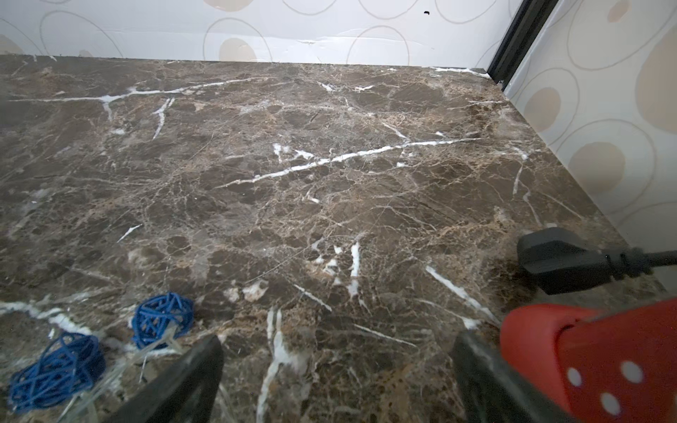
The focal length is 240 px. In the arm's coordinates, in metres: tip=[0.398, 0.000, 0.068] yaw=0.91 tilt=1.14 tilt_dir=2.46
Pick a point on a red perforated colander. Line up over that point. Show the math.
Red perforated colander: at (593, 359)
Where the gripper would land: (333, 366)
Error right in the picture ≈ 0.104 m
Error up in the picture ≈ -0.003 m
Picture right, in the arm's axes = (cos(yaw), sin(yaw)) = (cos(0.91), sin(0.91)) = (0.614, 0.790)
Picture up, in the arm's axes = (-sin(yaw), cos(yaw)) = (-0.790, 0.614)
Move = error right × picture right + error up × picture up = 0.104 × (0.614, 0.790) + (-0.003) × (-0.790, 0.614) = (0.066, 0.080) m
Goal = tip + move = (0.398, 0.000) + (0.066, 0.080) = (0.464, 0.080) m
Distance to move = √(0.066² + 0.080²) = 0.104 m
Lined up to begin with (within 0.02 m)? 0.104 ≥ 0.02, so no
